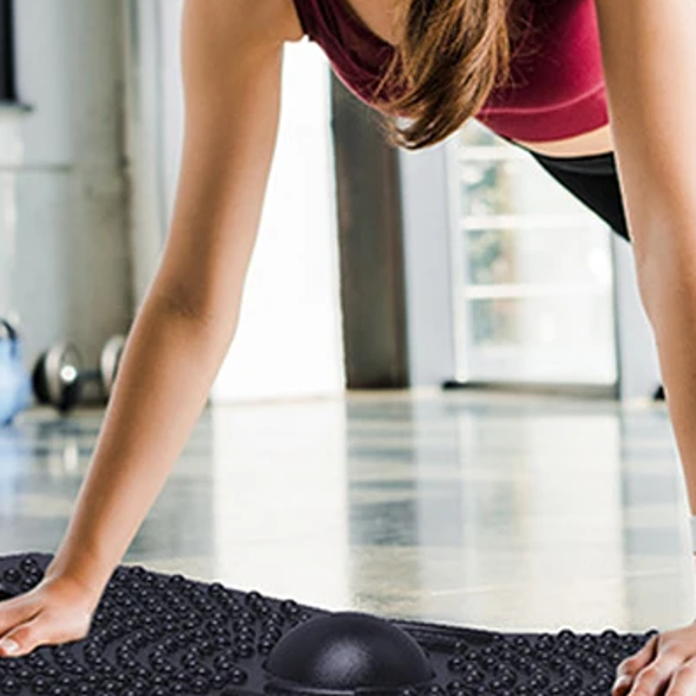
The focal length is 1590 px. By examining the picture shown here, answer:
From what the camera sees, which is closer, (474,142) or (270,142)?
(270,142)

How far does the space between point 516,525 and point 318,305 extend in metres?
3.07

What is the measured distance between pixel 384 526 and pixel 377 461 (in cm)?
86

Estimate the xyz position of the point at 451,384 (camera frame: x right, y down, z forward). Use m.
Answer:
(0.32, 0.11, 4.97)

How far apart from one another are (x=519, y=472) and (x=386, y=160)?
256 cm

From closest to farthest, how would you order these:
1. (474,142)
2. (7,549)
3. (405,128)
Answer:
(405,128) → (7,549) → (474,142)

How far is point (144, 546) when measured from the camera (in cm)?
189

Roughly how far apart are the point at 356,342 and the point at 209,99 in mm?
3893

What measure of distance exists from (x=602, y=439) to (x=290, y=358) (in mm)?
1989

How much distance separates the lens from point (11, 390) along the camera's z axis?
160 inches

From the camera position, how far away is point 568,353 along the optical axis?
14.7ft

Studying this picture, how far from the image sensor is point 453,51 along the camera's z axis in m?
1.07

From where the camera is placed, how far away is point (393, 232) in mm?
5011

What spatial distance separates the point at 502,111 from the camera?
1.46m

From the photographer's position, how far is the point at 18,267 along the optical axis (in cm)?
504

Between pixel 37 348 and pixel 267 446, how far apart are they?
76.9 inches

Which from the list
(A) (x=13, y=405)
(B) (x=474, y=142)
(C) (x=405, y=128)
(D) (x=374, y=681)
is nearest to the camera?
(D) (x=374, y=681)

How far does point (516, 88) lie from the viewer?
1.37m

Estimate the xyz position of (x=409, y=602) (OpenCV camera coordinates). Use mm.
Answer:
(56, 232, 1462)

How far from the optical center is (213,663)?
107 centimetres

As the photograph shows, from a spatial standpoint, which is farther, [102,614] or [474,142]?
[474,142]

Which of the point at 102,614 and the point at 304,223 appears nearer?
the point at 102,614

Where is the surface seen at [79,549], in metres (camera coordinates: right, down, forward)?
(-0.20, 0.15, 1.16)
